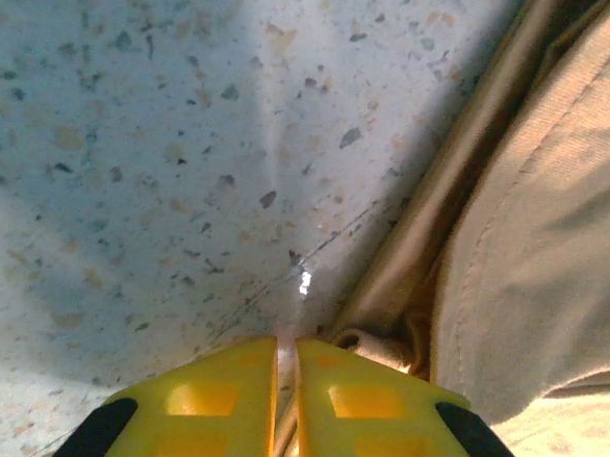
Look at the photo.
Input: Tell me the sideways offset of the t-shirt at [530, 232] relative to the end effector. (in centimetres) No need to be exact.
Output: Approximately 6 cm to the right.
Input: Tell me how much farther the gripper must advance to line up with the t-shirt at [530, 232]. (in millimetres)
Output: The t-shirt at [530, 232] is 13 mm ahead.
